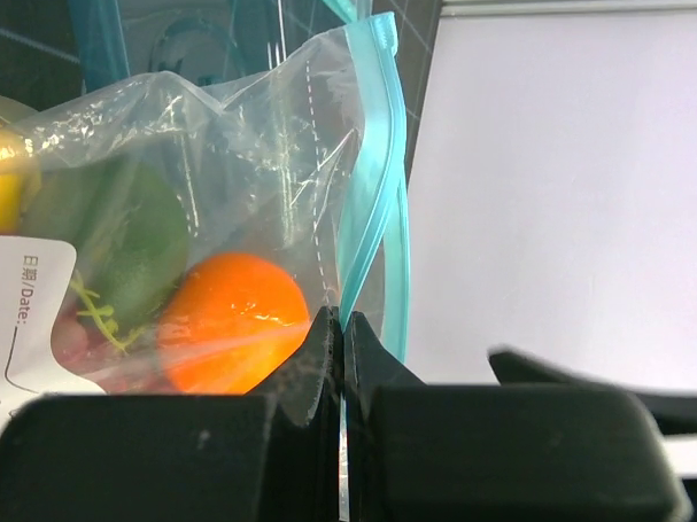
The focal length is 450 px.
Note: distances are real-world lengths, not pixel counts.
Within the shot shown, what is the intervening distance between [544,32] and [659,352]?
527mm

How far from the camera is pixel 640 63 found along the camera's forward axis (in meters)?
0.66

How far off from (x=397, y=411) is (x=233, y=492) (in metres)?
0.01

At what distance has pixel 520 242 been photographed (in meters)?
0.74

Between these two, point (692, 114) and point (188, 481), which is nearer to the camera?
point (188, 481)

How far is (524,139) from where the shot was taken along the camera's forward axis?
735mm

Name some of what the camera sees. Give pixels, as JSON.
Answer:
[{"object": "teal zipper", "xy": [372, 182]}]

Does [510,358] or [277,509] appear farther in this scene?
[510,358]

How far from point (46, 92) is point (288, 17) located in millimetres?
237

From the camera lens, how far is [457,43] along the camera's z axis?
30.61 inches

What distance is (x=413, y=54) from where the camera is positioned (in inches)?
26.67

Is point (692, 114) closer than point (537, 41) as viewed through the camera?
Yes

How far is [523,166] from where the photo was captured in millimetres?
737

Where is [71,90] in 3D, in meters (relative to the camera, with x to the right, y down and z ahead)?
(-0.161, -0.100, 0.262)

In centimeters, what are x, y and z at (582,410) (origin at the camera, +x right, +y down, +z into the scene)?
(1.8, 1.1, 3.3)

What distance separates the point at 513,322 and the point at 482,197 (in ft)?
0.71

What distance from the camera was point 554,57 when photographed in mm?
712

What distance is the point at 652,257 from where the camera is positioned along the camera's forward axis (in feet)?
2.16
